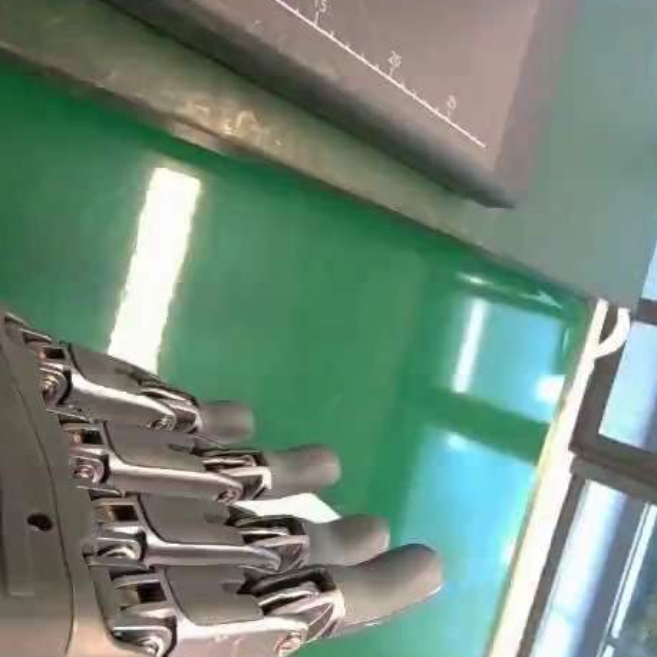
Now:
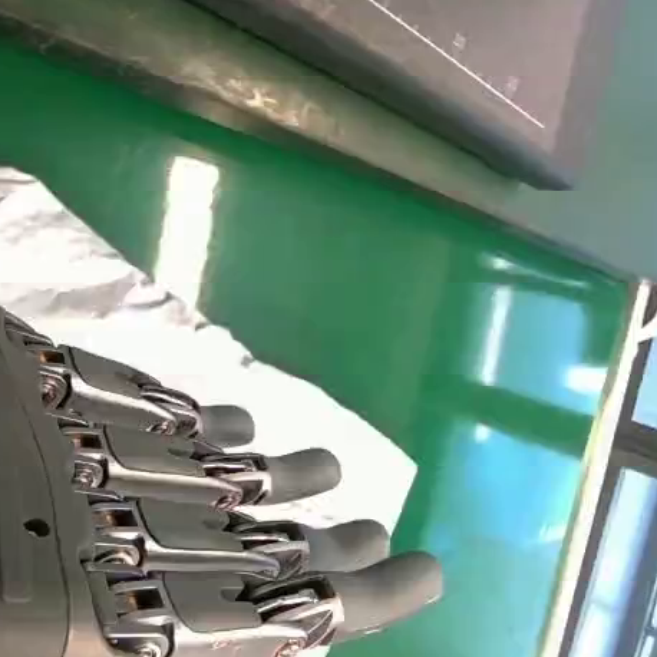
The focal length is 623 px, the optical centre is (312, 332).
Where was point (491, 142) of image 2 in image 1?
[431, 158]
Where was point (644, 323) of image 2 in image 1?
[601, 340]
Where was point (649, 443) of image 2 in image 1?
[613, 457]
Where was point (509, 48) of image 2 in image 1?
[449, 66]
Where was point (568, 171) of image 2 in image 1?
[513, 189]
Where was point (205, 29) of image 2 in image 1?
[133, 36]
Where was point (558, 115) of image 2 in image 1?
[501, 137]
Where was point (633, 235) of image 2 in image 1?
[587, 254]
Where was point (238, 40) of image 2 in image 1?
[168, 48]
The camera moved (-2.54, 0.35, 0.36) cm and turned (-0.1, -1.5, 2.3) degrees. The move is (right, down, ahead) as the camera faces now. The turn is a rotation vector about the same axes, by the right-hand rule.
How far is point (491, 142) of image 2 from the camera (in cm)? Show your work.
Same point in image 1: (431, 158)
Lens distortion: small
Without the rotation = (431, 158) rotated by (0.1, 1.5, -2.3) degrees = (441, 151)
Parallax in x = 441 - 491 = -50 px
Pixels from centre = 441 - 312 = 129 px
Depth = (focal length * move right - pixels from centre * move ahead) / parallax = (623 * (-2.54) - 129 * 0.36) / (-50) = (-1582.42 - 46.44) / (-50) = -1628.86 / (-50) = 32.6 cm
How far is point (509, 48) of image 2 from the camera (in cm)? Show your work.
Same point in image 1: (449, 66)
Lens distortion: small
Without the rotation = (449, 66) rotated by (0.1, 1.5, -2.3) degrees = (455, 57)
Parallax in x = 455 - 509 = -54 px
Pixels from centre = 455 - 312 = 143 px
Depth = (focal length * move right - pixels from centre * move ahead) / parallax = (623 * (-2.54) - 143 * 0.36) / (-54) = (-1582.42 - 51.48) / (-54) = -1633.9 / (-54) = 30.3 cm
